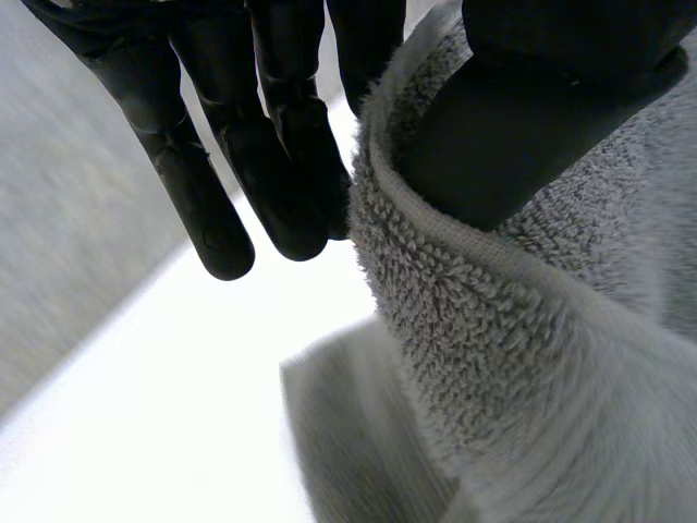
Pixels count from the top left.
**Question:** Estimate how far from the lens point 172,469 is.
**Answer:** 35.1 cm.

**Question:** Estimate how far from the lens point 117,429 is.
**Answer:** 43.9 cm.

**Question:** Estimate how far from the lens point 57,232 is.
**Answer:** 59.2 cm.

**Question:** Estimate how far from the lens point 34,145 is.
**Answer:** 55.7 cm.

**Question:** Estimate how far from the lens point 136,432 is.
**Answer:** 41.9 cm.

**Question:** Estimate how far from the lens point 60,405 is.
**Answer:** 53.9 cm.

